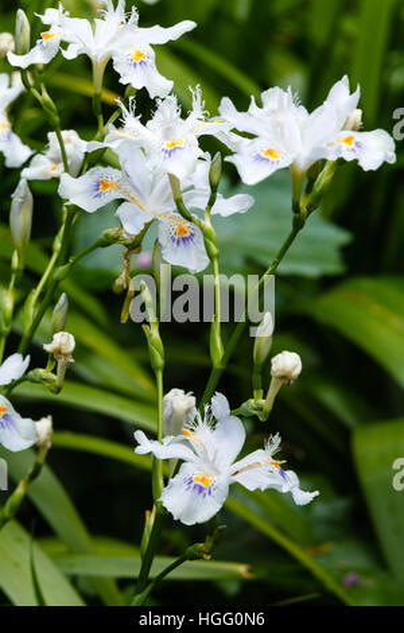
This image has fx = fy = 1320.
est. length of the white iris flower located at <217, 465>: 1.9 inches
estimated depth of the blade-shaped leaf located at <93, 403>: 19.3 inches
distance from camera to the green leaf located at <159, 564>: 18.1 inches
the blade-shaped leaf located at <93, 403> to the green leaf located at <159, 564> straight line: 2.6 inches
